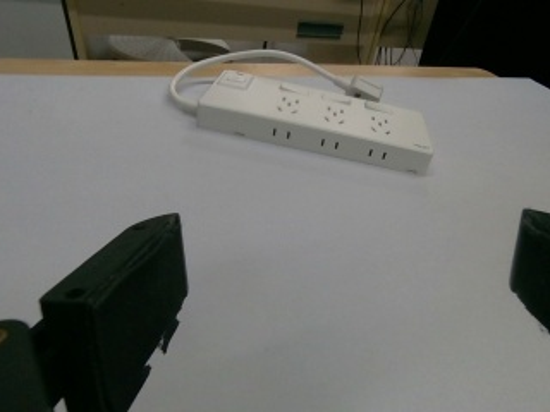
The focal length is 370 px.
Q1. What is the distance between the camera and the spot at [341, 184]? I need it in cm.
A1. 30.7

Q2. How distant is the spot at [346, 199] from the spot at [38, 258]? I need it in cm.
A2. 20.3

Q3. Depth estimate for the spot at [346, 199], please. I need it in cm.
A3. 29.2

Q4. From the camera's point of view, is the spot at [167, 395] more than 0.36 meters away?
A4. no

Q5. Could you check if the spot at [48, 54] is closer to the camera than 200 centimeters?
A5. yes

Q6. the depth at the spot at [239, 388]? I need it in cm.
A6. 17.3

